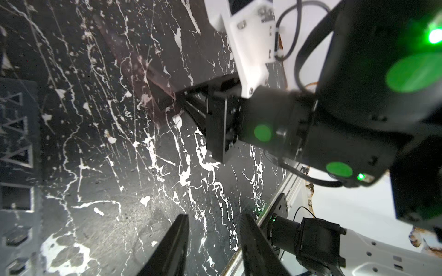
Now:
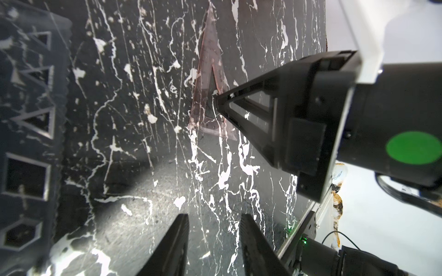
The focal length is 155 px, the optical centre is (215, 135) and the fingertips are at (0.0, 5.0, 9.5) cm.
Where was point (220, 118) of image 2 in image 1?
[175, 128]
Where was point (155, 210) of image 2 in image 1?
[124, 209]
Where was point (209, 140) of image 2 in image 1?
[166, 148]
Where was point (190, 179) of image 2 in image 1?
[152, 182]
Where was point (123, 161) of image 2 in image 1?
[91, 175]
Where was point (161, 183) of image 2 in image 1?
[126, 188]
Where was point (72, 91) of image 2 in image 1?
[43, 131]
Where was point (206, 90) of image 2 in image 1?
[159, 109]
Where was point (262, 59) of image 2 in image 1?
[211, 73]
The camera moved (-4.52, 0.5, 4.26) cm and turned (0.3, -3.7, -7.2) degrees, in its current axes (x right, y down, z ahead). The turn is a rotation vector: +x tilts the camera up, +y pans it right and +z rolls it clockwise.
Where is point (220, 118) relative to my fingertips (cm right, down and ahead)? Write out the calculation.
Match in image 1: (175, 128)
Lens distortion: small
Without the rotation = (175, 128) rotated by (-0.3, 3.7, 7.2) degrees = (187, 125)
Parallax in x = 187 - 220 = -33 px
Pixels from centre = 187 - 215 = -28 px
Depth = (focal length * move right - pixels from centre * move ahead) / parallax = (155 * (-4.52) - (-28) * 4.26) / (-33) = (-700.6 - (-119.28)) / (-33) = -581.32 / (-33) = 17.6 cm
Right of the camera = (x - centre x) * depth / focal length = (220 - 215) * 17.6 / 155 = 0.6 cm
Down from the camera = (y - centre y) * depth / focal length = (118 - 135) * 17.6 / 155 = -1.9 cm
From the fingertips = (right, down, depth) - fingertips = (0.6, -1.9, 17.6) - (0.0, 5.0, 9.5) = (0.6, -6.9, 8.1) cm
Between the fingers? no
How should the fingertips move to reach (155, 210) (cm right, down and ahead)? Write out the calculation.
Match in image 1: (124, 209)
Lens distortion: small
Without the rotation = (124, 209) rotated by (-0.3, 3.7, 7.2) degrees = (129, 196)
Parallax in x = 129 - 155 = -26 px
Pixels from centre = 129 - 215 = -86 px
Depth = (focal length * move right - pixels from centre * move ahead) / parallax = (155 * (-4.52) - (-86) * 4.26) / (-26) = (-700.6 - (-366.36)) / (-26) = -334.24 / (-26) = 12.9 cm
Right of the camera ≈ -5.0 cm
Down from the camera ≈ 5.9 cm
From the fingertips = (right, down, depth) - fingertips = (-5.0, 5.9, 12.9) - (0.0, 5.0, 9.5) = (-5.0, 0.9, 3.4) cm
Between the fingers? no
